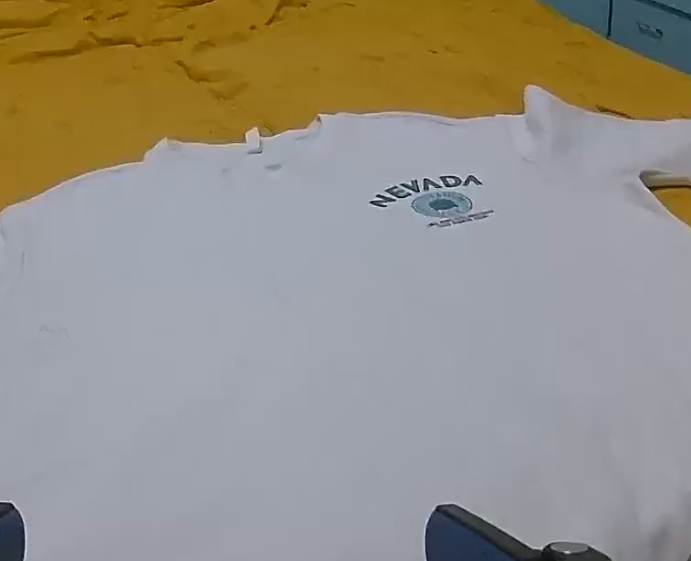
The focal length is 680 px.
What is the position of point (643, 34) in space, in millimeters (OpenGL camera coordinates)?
(990, 801, -1953)

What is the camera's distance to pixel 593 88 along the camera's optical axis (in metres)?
0.766

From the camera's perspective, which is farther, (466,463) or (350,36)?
(350,36)

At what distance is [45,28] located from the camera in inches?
49.07

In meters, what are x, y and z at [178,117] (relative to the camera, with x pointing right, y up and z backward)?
(-0.181, 0.185, -0.729)

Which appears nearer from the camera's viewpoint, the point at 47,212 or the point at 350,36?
the point at 47,212

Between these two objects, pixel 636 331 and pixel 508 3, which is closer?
pixel 636 331

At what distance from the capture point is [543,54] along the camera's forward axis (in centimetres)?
88.8

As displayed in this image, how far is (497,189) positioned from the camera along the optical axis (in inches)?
21.41

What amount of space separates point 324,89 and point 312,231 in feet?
1.071

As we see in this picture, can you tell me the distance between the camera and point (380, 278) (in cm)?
42.4

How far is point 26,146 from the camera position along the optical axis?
2.272 feet

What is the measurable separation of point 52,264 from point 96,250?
35 mm

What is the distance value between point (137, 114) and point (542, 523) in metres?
0.658

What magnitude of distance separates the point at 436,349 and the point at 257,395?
95mm

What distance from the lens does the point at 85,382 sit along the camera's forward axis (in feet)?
1.107

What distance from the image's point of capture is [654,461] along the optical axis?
0.888 ft

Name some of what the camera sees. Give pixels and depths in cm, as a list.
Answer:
- white long-sleeved shirt [311, 334]: 36.5 cm
